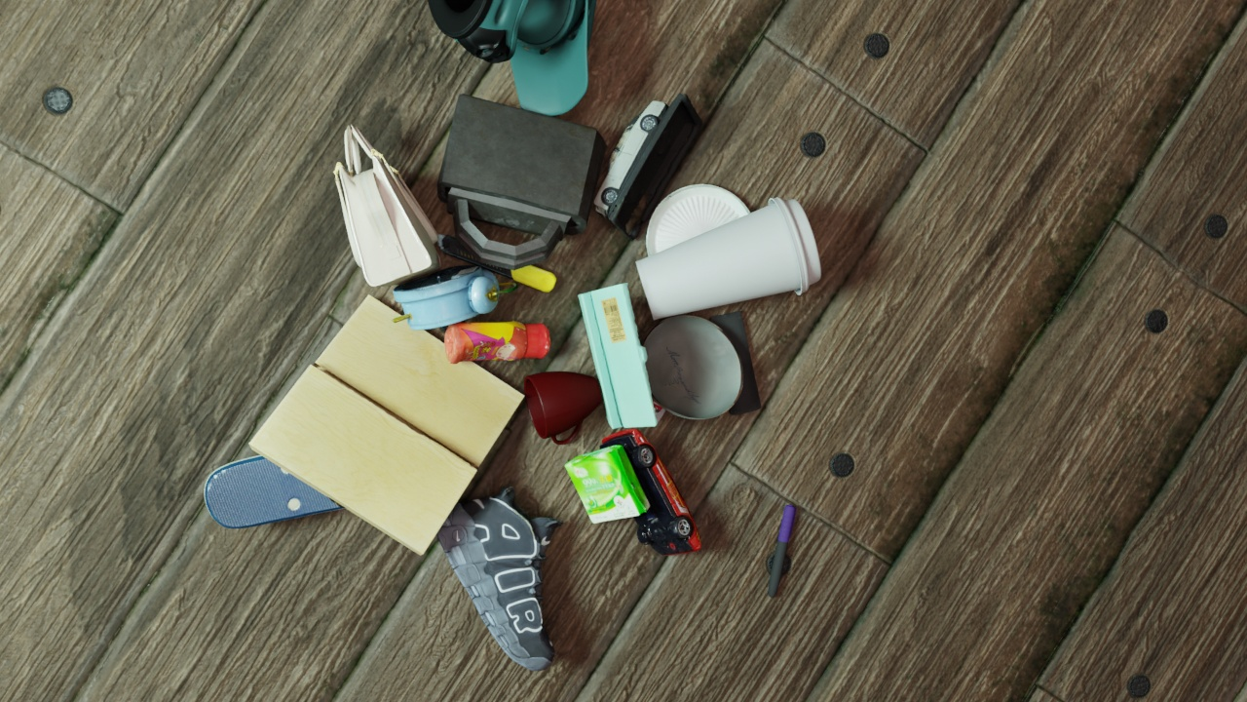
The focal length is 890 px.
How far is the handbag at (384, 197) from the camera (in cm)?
110.1
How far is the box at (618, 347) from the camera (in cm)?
117.0
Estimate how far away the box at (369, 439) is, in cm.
114.4
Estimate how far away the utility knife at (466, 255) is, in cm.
120.5
